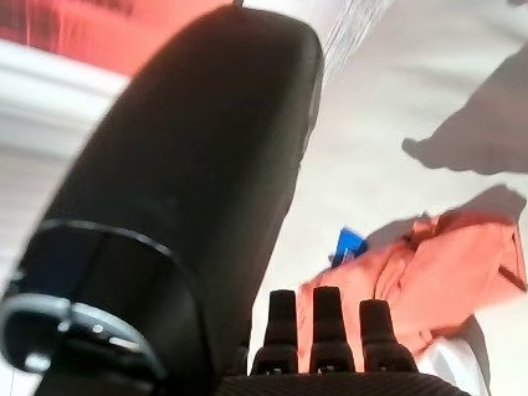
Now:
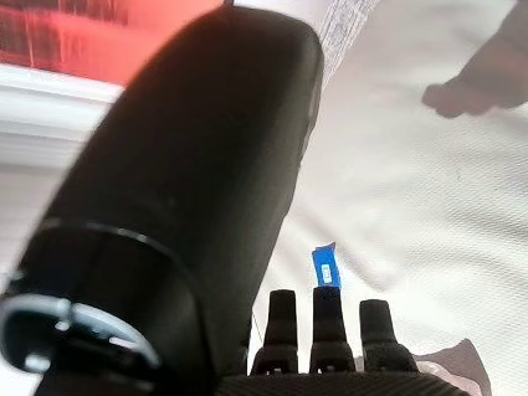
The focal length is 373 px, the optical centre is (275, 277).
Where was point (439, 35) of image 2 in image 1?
[465, 26]
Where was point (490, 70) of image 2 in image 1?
[520, 63]
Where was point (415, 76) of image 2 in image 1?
[439, 66]
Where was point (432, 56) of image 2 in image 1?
[458, 47]
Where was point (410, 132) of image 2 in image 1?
[431, 122]
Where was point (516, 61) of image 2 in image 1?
out of view
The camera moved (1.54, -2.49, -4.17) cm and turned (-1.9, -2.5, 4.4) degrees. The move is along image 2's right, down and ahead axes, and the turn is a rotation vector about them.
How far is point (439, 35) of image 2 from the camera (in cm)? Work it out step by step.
In image 1: (465, 26)
Lens distortion: small
With the camera's turn undone = (465, 26) rotated by (1.9, 2.5, -4.4) degrees = (469, -14)
Shift in y = -14 - 35 = -49 px
Pixels from centre = -14 - 277 = -291 px
Depth = (focal length * move down - pixels from centre * move ahead) / shift = (373 * (-2.49) - (-291) * (-4.17)) / (-49) = (-928.77 - 1213.47) / (-49) = -2142.24 / (-49) = 43.7 cm
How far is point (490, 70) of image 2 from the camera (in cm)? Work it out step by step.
In image 1: (520, 63)
Lens distortion: small
With the camera's turn undone = (520, 63) rotated by (1.9, 2.5, -4.4) degrees = (531, 20)
Shift in y = 20 - 70 = -50 px
Pixels from centre = 20 - 277 = -257 px
Depth = (focal length * move down - pixels from centre * move ahead) / shift = (373 * (-2.49) - (-257) * (-4.17)) / (-50) = (-928.77 - 1071.69) / (-50) = -2000.46 / (-50) = 40.0 cm
